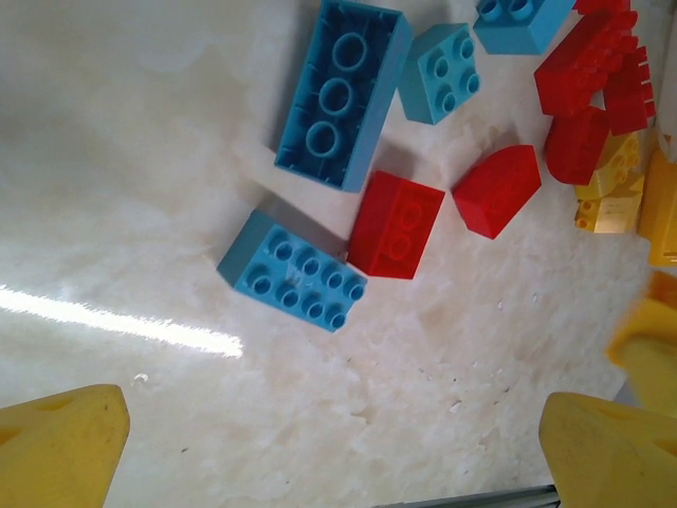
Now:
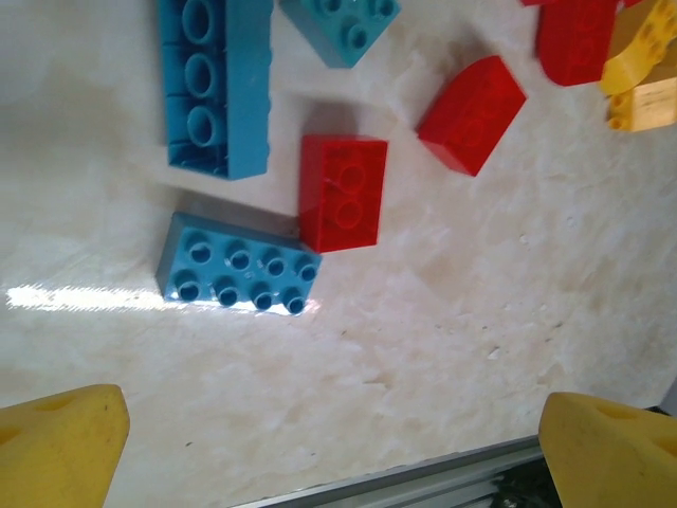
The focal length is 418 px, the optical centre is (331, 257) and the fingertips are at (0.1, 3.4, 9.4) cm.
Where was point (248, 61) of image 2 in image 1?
[382, 96]
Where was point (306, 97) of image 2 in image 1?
[384, 139]
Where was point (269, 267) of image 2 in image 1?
[330, 279]
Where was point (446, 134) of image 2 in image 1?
[484, 198]
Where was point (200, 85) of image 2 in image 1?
[333, 105]
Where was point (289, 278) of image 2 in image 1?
[338, 294]
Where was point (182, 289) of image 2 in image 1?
[257, 282]
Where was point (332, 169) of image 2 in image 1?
[399, 205]
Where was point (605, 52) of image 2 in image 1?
[594, 164]
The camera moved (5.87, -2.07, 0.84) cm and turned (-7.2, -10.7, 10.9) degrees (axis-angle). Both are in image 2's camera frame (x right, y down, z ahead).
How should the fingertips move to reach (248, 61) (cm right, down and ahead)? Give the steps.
In image 1: (382, 96)
Lens distortion: small
Without the rotation = (382, 96) rotated by (7.2, 10.7, -10.9) degrees = (429, 10)
Parallax in x = 429 - 248 = 181 px
Pixels from centre = 429 - 331 = 98 px
Depth = (focal length * move right - pixels from centre * move ahead) / parallax = (418 * 5.87 - 98 * 0.84) / 181 = (2453.66 - 82.32) / 181 = 2371.34 / 181 = 13.1 cm
Right of the camera = (x - centre x) * depth / focal length = (248 - 331) * 13.1 / 418 = -2.6 cm
Down from the camera = (y - centre y) * depth / focal length = (61 - 257) * 13.1 / 418 = -6.1 cm
From the fingertips = (right, down, depth) - fingertips = (-2.6, -6.1, 13.1) - (0.1, 3.4, 9.4) = (-2.7, -9.5, 3.7) cm
Between the fingers? no
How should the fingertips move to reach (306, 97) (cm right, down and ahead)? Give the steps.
In image 1: (384, 139)
Lens distortion: small
Without the rotation = (384, 139) rotated by (7.2, 10.7, -10.9) degrees = (439, 58)
Parallax in x = 439 - 306 = 133 px
Pixels from centre = 439 - 331 = 108 px
Depth = (focal length * move right - pixels from centre * move ahead) / parallax = (418 * 5.87 - 108 * 0.84) / 133 = (2453.66 - 90.72) / 133 = 2362.94 / 133 = 17.8 cm
Right of the camera = (x - centre x) * depth / focal length = (306 - 331) * 17.8 / 418 = -1.1 cm
Down from the camera = (y - centre y) * depth / focal length = (97 - 257) * 17.8 / 418 = -6.8 cm
From the fingertips = (right, down, depth) - fingertips = (-1.1, -6.8, 17.8) - (0.1, 3.4, 9.4) = (-1.2, -10.2, 8.4) cm
Between the fingers? no
